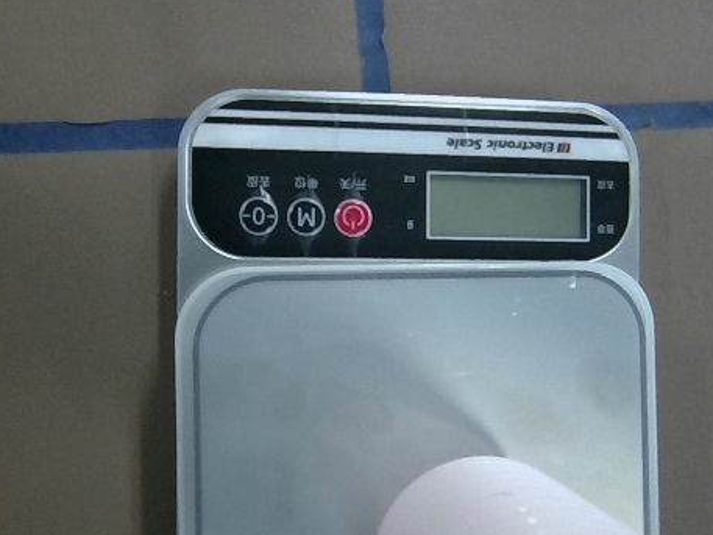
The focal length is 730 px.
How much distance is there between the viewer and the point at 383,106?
22.9 centimetres

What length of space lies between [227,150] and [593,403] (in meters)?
0.135

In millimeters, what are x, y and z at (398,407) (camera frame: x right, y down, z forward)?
(12, 41, 212)

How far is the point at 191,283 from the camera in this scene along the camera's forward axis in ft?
0.714

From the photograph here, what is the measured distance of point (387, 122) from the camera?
0.228m

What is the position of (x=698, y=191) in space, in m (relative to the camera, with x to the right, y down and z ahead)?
(0.124, -0.028, 0.269)

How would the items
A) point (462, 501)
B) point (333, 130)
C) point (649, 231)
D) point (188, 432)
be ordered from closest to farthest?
point (462, 501) → point (188, 432) → point (333, 130) → point (649, 231)

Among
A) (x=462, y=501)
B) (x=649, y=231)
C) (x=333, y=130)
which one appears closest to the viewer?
(x=462, y=501)

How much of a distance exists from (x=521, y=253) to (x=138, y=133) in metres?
0.130

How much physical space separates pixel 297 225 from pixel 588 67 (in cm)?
12.3

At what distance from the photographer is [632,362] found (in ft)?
0.736

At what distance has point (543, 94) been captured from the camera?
259 mm

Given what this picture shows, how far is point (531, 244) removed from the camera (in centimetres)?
23.5

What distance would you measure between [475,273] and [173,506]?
122 millimetres

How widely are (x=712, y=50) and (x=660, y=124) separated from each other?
0.035 meters

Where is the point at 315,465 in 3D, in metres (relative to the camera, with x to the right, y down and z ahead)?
(-0.012, 0.057, 0.207)

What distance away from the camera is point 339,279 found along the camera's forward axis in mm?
211

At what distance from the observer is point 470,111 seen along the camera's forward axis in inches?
9.18

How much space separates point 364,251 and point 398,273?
17mm

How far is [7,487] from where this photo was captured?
0.737ft

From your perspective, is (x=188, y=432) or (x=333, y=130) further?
(x=333, y=130)

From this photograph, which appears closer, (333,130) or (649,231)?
(333,130)
